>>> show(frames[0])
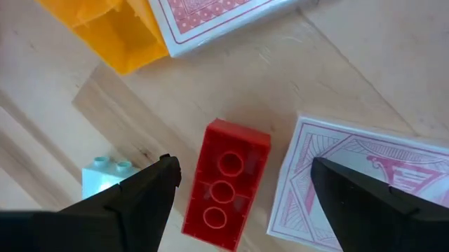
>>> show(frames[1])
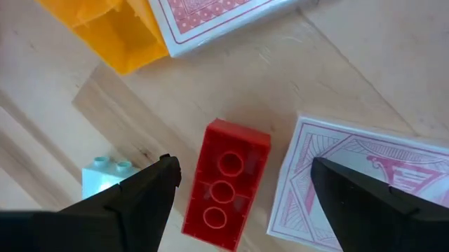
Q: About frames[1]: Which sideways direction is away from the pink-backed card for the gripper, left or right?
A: Left.
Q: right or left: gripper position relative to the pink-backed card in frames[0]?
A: Left.
